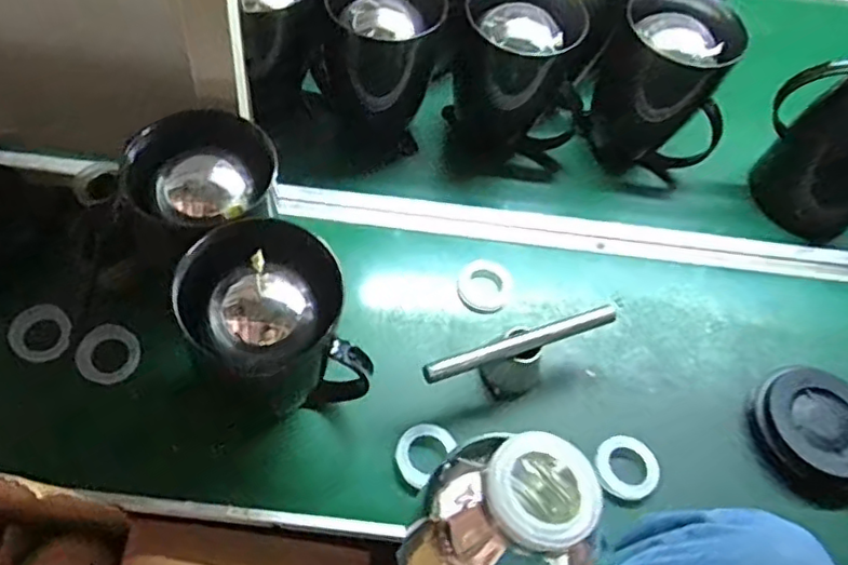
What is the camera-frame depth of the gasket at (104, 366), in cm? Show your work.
Opposite edges: (74, 354), (141, 354)
Real span parallel to the image plane ≈ 6.7 cm
Span in the image = 141 − 74 = 67 px
Focal length ≈ 680 px
Distance from the camera = focal length × real span ÷ span in the image = 680 × 6.7 ÷ 67 = 68.0 cm
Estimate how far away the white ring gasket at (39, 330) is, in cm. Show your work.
Opposite edges: (6, 334), (71, 334)
Real span parallel to the image plane ≈ 6.4 cm
Span in the image = 71 − 6 = 65 px
Distance from the camera = focal length × real span ÷ span in the image = 680 × 6.4 ÷ 65 = 67.0 cm
